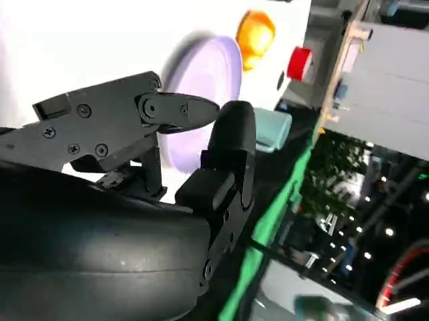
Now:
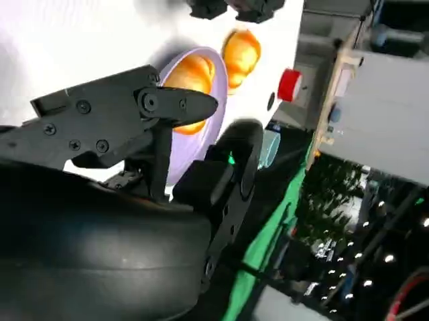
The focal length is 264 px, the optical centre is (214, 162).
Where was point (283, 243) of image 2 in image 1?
[288, 220]
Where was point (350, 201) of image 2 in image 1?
[353, 177]
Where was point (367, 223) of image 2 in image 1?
[369, 198]
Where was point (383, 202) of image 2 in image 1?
[385, 178]
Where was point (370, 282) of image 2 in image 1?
[370, 255]
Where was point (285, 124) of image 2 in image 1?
[292, 103]
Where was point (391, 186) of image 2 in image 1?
[394, 162]
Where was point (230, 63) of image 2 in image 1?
[245, 45]
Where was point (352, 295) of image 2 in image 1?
[351, 267]
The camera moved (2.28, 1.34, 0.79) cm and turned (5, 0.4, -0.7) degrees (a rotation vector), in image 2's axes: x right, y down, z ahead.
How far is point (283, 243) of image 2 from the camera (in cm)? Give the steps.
Match in image 1: (288, 220)
Lens distortion: small
Without the rotation = (288, 220) rotated by (-5, -0.4, 0.7) degrees = (287, 245)
Disparity in x = 287 − 283 = 4 px, too small to triangulate
Estimated depth ≈ 151.0 cm
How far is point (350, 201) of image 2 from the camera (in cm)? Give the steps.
Match in image 1: (353, 177)
Lens distortion: small
Without the rotation = (353, 177) rotated by (-5, -0.4, 0.7) degrees = (352, 202)
Disparity in x = 352 − 350 = 2 px, too small to triangulate
Estimated depth ≈ 421.2 cm
